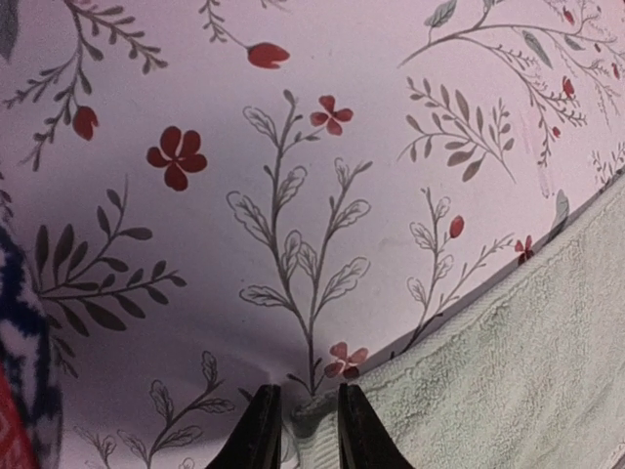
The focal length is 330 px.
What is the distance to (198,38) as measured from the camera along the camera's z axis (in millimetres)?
83

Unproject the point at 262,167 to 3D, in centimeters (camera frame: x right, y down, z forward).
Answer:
(-1.3, -1.7, 9.1)

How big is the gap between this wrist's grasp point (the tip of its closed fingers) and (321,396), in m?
0.007

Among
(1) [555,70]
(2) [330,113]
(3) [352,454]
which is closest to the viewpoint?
(3) [352,454]

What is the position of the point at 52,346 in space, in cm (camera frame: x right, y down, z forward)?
(-8.0, 3.6, 7.8)

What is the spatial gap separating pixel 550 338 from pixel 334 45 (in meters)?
0.155

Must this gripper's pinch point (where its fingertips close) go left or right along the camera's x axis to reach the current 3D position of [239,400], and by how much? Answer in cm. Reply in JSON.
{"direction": "left", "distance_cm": 2.2}

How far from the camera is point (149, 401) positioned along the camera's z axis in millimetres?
87

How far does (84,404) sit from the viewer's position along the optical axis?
0.081m

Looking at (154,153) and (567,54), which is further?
(567,54)

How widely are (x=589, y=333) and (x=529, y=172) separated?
0.350 feet

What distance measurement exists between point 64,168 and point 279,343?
82 mm

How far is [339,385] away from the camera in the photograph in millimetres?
93

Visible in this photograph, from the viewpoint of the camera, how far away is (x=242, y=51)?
0.087 metres

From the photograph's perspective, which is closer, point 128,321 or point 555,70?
point 128,321

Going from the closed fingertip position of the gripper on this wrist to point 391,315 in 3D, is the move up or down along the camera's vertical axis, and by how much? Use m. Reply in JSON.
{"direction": "up", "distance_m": 0.024}

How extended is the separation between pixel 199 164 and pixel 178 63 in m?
0.031

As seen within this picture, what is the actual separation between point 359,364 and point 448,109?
0.091 meters

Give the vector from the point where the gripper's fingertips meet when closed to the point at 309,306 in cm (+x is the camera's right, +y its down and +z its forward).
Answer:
(0.0, -2.9, 0.2)

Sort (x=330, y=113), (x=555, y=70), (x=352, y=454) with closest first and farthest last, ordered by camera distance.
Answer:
(x=352, y=454) < (x=330, y=113) < (x=555, y=70)

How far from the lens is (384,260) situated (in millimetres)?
100

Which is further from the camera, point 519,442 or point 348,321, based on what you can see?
point 519,442

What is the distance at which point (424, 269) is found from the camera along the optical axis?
10.4cm

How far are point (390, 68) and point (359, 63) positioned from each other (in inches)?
0.42

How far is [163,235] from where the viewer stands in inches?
3.37

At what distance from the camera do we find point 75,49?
0.245 ft

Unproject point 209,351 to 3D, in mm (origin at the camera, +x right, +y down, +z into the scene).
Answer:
(-29, 35, 90)
